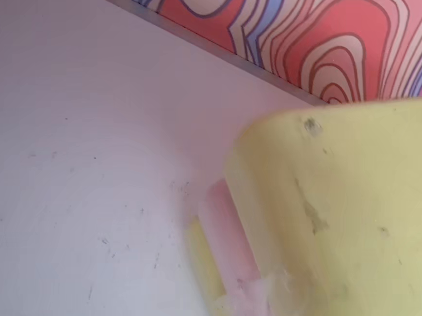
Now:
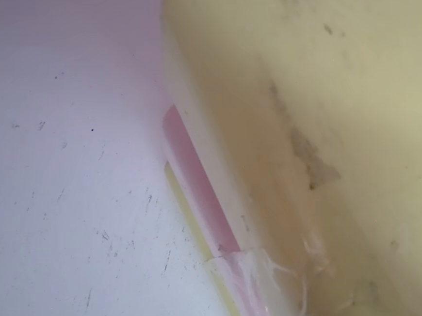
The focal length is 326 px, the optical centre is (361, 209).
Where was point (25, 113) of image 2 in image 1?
[40, 145]
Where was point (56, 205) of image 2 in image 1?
[64, 217]
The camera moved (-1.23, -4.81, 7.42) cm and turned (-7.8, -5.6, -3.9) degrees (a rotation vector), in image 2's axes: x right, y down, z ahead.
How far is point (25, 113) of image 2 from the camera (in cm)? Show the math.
In image 1: (40, 145)
Lens distortion: small, but non-square pixels can throw off triangulation
Depth ~ 23.1 cm
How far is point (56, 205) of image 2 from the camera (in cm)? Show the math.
In image 1: (64, 217)
Lens distortion: small
Corrected for the turn = (64, 217) rotated by (7.8, 5.6, 3.9) degrees = (117, 156)
Parallax in x = 117 - 56 = 61 px
Pixels from centre = 117 - 361 = -244 px
Depth = (focal length * move right - pixels from centre * move ahead) / parallax = (326 * (-1.23) - (-244) * 7.42) / 61 = (-400.98 - (-1810.48)) / 61 = 1409.5 / 61 = 23.1 cm
